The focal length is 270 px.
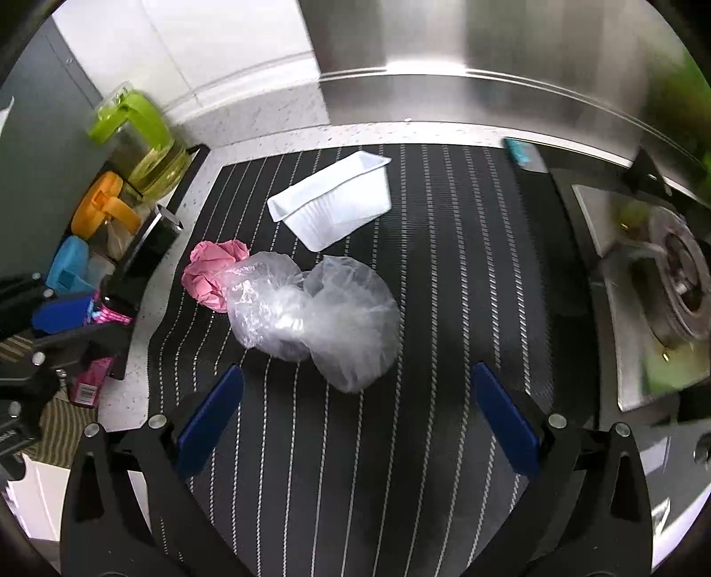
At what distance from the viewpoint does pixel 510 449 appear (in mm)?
68

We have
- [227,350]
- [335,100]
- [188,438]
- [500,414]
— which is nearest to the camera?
[188,438]

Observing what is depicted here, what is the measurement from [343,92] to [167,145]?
20.5 cm

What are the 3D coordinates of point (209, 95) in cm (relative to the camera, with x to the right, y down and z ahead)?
(-16.9, -22.4, 22.3)

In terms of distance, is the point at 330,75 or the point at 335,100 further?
the point at 335,100

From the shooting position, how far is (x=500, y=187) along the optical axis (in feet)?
0.634

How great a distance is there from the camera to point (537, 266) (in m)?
0.162

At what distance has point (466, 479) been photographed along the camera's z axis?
0.121 m

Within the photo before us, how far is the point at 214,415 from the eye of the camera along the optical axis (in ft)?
0.258

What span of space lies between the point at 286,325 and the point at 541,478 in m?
0.129

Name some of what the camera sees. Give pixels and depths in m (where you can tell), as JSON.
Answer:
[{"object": "white tray", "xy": [337, 204], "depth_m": 0.163}, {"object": "steel backsplash", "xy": [445, 45]}, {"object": "black white-striped mat", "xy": [445, 267], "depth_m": 0.175}, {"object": "clear bag", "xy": [319, 310]}, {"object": "gas stove", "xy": [657, 284]}, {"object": "pink ball", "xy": [213, 270], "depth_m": 0.165}]

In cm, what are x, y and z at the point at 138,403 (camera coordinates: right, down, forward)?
(-19.7, 10.5, 17.2)

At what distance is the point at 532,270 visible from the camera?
16.2 centimetres

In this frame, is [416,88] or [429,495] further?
[416,88]

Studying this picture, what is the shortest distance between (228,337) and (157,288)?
0.112m

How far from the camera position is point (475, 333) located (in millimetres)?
155

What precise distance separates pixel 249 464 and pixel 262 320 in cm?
10.2

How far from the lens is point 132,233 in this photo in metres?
0.210
